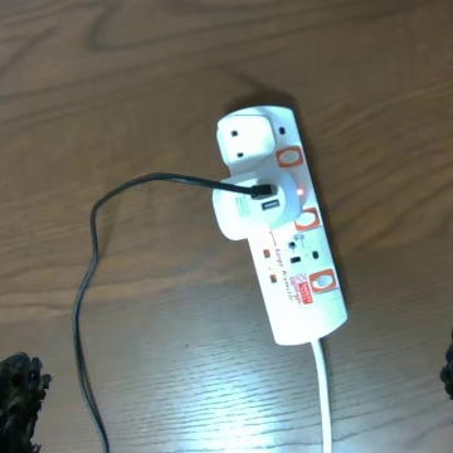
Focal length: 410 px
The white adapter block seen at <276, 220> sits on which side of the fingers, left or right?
right
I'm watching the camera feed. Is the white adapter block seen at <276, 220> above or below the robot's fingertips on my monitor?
above
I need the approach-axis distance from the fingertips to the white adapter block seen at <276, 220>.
0.219 m
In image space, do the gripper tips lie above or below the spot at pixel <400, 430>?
above
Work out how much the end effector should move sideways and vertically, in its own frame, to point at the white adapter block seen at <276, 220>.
right by 0.037 m, down by 0.058 m
